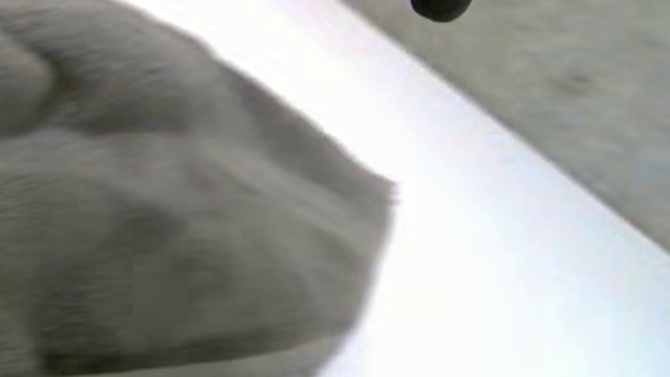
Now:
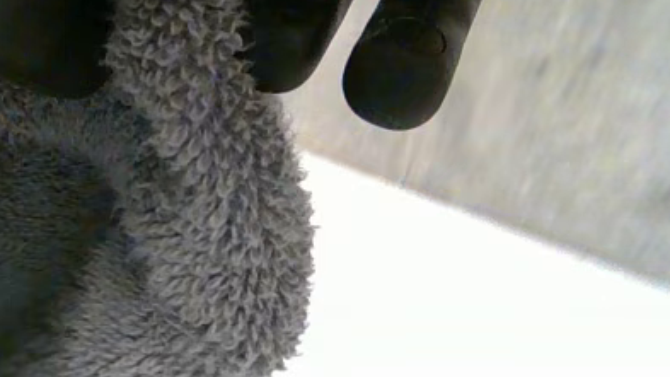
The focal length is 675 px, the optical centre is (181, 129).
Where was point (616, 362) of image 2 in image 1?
[492, 184]
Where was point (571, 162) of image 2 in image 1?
[515, 35]
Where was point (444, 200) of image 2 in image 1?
[397, 38]
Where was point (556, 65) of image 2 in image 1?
out of view
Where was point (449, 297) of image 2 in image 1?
[386, 104]
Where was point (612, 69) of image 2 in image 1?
out of view
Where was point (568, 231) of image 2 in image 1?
[487, 90]
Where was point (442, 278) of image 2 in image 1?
[384, 91]
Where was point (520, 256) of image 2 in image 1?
[444, 97]
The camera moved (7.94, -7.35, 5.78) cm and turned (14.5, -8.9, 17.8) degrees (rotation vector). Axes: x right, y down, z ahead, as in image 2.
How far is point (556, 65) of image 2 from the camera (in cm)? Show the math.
Match in image 1: out of view, so can't triangulate
Estimated depth ≈ 55.4 cm
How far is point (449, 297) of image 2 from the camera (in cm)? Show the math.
Match in image 1: (386, 104)
Lens distortion: small
Corrected for the turn = (386, 104) rotated by (-14.5, 8.9, -17.8) degrees = (517, 194)
Parallax in y = 194 − 297 = -103 px
Pixels from centre = 194 − 129 = 65 px
Depth = (focal length × move down − pixels from centre × move ahead) / parallax = (675 × (-7.35) − 65 × 5.78) / (-103) = (-4961.25 − 375.7) / (-103) = -5336.95 / (-103) = 51.8 cm
